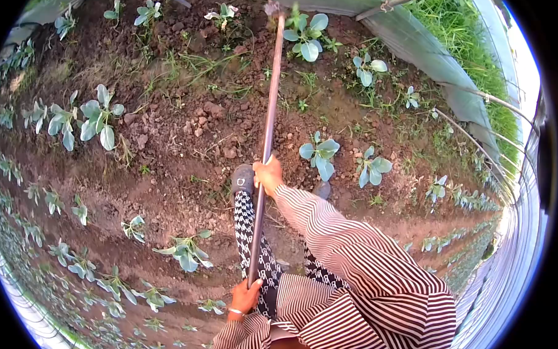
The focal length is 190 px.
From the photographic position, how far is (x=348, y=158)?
1.07 metres

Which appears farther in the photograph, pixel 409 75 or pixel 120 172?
pixel 409 75

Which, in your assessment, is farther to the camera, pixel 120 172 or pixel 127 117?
pixel 120 172

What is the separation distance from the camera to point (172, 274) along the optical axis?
1.06 meters

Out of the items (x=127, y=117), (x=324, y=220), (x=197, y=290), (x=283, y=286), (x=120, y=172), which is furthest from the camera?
(x=197, y=290)

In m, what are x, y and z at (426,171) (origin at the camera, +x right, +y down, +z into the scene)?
(1.255, -0.009, 1.225)

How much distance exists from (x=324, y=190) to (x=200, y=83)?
91.4 cm

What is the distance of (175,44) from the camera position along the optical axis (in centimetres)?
66.4

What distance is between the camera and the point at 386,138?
1.11 meters

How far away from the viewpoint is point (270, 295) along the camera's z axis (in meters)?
0.48

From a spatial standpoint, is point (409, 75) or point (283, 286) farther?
point (409, 75)

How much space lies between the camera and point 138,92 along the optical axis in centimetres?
69.3

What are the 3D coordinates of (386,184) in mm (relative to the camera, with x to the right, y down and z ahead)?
(748, 74, 1155)

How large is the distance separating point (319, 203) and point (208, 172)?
743 mm

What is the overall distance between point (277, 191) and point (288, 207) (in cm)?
4.6

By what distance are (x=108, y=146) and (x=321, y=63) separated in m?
1.18

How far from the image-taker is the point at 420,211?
4.669ft

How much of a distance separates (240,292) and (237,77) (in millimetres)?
922

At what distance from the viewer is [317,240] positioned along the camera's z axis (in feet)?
1.21

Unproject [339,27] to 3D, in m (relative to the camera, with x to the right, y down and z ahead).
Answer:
(0.352, -0.788, 0.755)

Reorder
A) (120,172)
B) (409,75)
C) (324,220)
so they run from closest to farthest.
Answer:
(324,220) → (120,172) → (409,75)

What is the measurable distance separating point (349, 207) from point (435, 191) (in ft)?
2.68

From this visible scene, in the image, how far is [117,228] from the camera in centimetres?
82.8
